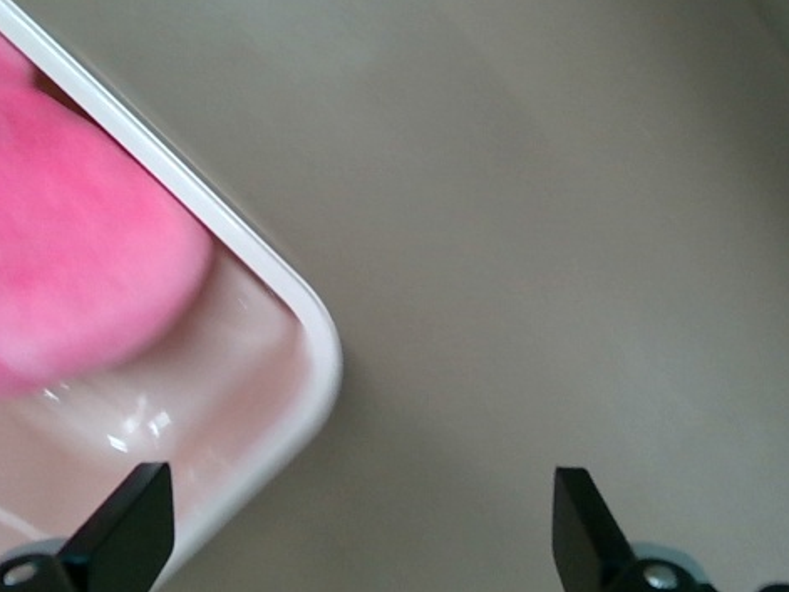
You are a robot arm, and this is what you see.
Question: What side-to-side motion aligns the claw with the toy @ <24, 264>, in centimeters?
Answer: left 18.3 cm

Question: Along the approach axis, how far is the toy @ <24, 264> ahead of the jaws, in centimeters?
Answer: 16.6 cm

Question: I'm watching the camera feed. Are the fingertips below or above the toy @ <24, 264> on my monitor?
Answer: below

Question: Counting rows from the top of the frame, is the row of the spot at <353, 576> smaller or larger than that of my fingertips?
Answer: larger

